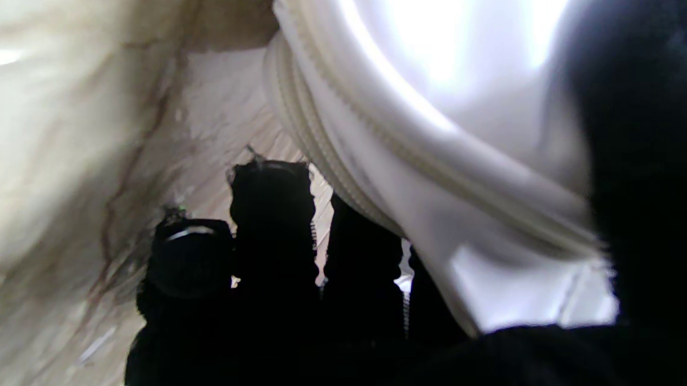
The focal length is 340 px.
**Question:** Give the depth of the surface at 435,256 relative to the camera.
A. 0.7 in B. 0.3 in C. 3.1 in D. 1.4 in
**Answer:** C

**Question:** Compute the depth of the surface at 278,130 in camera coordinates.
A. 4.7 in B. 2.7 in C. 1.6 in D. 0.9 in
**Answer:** A

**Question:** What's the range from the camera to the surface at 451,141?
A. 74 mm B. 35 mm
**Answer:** A

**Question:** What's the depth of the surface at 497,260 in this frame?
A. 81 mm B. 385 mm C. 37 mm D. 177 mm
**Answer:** A

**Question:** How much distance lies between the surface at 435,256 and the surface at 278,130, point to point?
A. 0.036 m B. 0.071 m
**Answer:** B

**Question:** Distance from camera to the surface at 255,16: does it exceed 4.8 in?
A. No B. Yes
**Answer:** A

